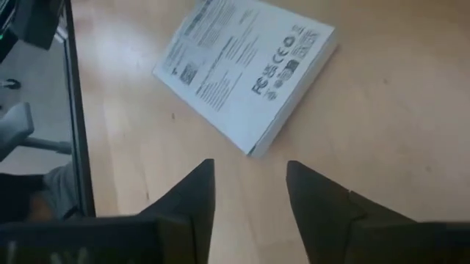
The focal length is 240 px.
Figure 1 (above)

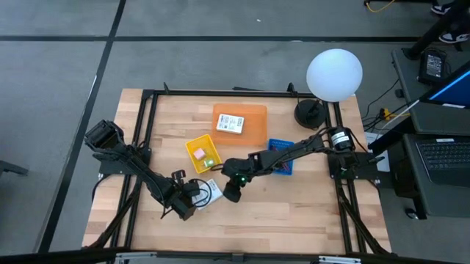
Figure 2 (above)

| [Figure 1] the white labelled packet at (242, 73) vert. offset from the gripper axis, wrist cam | Up by 4 cm. |
